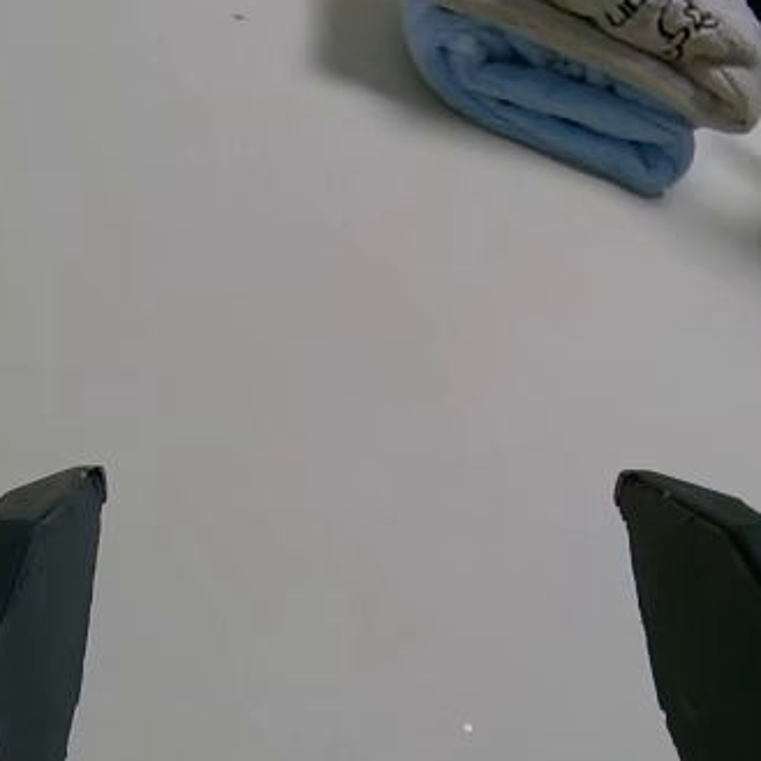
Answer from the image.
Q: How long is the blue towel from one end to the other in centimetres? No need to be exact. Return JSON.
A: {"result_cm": 16}
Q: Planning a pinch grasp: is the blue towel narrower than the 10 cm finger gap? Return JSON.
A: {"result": true}
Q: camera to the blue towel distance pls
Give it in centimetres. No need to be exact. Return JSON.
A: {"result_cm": 43}
